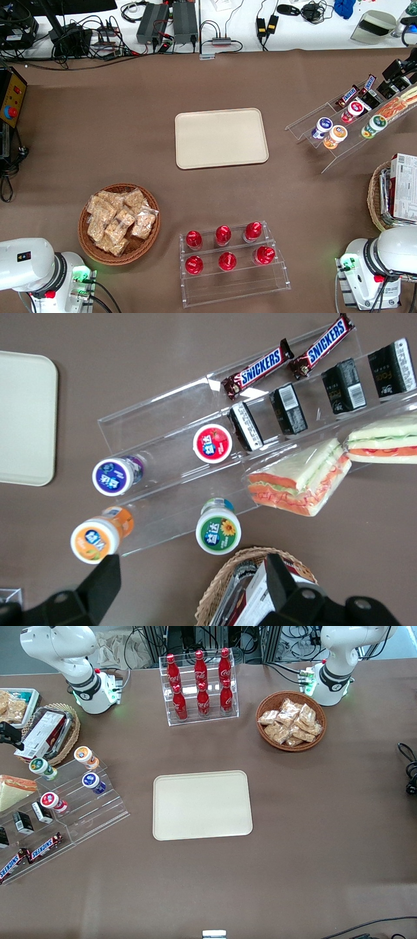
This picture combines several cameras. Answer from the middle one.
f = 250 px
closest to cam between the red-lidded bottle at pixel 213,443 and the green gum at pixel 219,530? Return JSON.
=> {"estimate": "green gum"}
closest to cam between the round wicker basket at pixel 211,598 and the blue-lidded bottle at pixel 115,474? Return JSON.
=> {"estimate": "blue-lidded bottle"}
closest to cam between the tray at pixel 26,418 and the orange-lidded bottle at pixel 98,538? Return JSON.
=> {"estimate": "orange-lidded bottle"}
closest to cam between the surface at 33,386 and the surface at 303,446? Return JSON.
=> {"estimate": "surface at 303,446"}
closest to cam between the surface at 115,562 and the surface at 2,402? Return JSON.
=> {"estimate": "surface at 115,562"}
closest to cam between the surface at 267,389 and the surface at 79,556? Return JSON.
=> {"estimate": "surface at 79,556"}
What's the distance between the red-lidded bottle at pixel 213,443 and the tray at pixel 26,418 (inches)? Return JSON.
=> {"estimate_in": 16.7}
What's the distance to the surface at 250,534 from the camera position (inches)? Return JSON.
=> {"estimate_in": 21.2}
